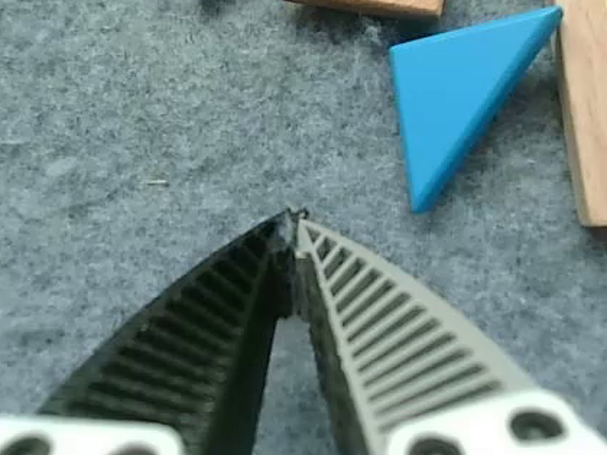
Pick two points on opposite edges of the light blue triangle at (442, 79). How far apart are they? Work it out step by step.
Physical size ≈ 2.4 cm
Edge pixels: (393, 46), (495, 115)
Size in pixels = √((495 - 393)² + (115 - 46)²) = 123 px
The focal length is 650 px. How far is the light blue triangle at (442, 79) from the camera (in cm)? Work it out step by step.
Distance = focal length × physical size / size in pixels = 650 × 2.4 / 123 = 12.7 cm
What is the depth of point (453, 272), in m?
0.132
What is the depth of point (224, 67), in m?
0.144
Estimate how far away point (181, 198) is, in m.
0.142
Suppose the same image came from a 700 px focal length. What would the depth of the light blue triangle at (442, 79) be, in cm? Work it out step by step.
Distance = focal length × physical size / size in pixels = 700 × 2.4 / 123 = 13.7 cm
